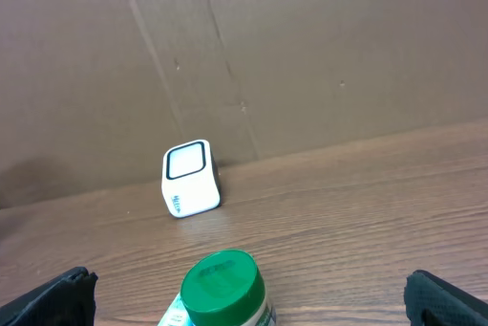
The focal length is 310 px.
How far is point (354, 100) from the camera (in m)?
0.573
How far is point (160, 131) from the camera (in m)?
0.674
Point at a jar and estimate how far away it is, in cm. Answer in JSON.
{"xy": [223, 292], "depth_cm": 23.7}
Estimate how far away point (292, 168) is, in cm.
57.8
